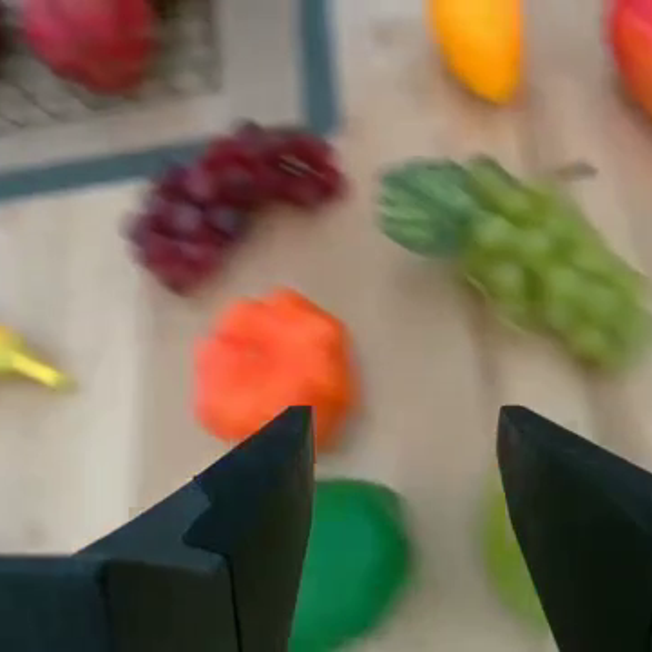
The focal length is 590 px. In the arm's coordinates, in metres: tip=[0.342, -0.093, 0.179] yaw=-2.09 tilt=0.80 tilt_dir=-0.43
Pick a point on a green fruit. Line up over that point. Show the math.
Green fruit: at (355, 571)
Going straight down, the gripper lands at: (408, 529)
Error right in the image ≈ -0.020 m
Error up in the image ≈ -0.017 m
Image right, in the arm's axes = (cos(yaw), sin(yaw)) = (cos(-2.09), sin(-2.09)) = (-0.496, -0.868)
Image up, in the arm's axes = (-sin(yaw), cos(yaw)) = (0.868, -0.496)
Move = error right * image right + error up * image up = -0.020 * (-0.496, -0.868) + (-0.017) * (0.868, -0.496) = (-0.005, 0.026) m
Target = tip + move = (0.342, -0.093) + (-0.005, 0.026) = (0.337, -0.067) m
Distance to move = sqrt((-0.005)^2 + 0.026^2) = 0.026 m
Already lined up (within 0.02 m)? 0.026 >= 0.02, so no
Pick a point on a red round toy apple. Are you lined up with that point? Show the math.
Red round toy apple: at (89, 35)
Going straight down, the gripper lands at: (408, 529)
Error right in the image ≈ -0.183 m
Error up in the image ≈ 0.289 m
Image right, in the arm's axes = (cos(yaw), sin(yaw)) = (cos(-2.09), sin(-2.09)) = (-0.496, -0.868)
Image up, in the arm's axes = (-sin(yaw), cos(yaw)) = (0.868, -0.496)
Move = error right * image right + error up * image up = -0.183 * (-0.496, -0.868) + 0.289 * (0.868, -0.496) = (0.342, 0.015) m
Target = tip + move = (0.342, -0.093) + (0.342, 0.015) = (0.684, -0.078) m
Distance to move = sqrt(0.342^2 + 0.015^2) = 0.342 m
Lined up (within 0.02 m)? 0.342 >= 0.02, so no
